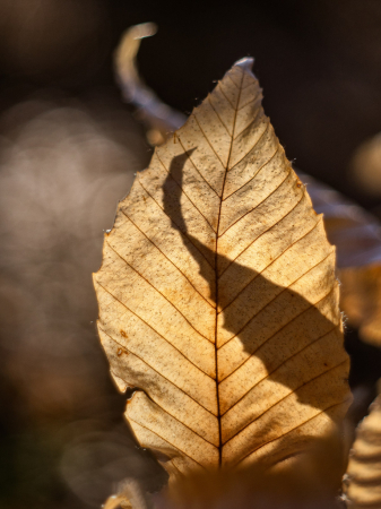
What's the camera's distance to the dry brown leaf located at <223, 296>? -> approx. 9.9 centimetres
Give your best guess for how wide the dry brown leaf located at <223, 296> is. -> approx. 4.4 centimetres
